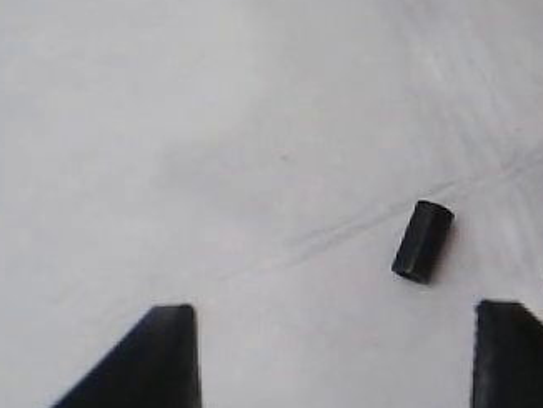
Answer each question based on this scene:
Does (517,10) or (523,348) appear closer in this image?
(523,348)

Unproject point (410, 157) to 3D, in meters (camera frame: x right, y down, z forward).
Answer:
(0.067, -0.022, 0.390)

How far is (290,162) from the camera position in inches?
15.69

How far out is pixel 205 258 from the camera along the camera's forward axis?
15.47 inches

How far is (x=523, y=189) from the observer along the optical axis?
378mm

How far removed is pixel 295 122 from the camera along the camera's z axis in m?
0.403

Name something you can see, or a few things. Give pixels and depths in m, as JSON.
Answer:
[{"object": "sleeve", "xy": [422, 240], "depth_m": 0.362}]

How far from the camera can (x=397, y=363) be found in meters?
0.367

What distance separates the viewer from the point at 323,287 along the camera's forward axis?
38.1cm

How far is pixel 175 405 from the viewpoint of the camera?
105 mm

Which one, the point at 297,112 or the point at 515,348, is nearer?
the point at 515,348

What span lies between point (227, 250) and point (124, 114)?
90mm

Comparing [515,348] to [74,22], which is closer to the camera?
[515,348]

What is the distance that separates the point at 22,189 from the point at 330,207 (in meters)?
0.153

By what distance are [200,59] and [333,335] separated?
15.5 centimetres

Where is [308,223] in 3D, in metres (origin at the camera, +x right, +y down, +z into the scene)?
(0.018, 0.009, 0.389)

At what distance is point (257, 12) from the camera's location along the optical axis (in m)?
0.422

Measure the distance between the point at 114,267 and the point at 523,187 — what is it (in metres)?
0.196
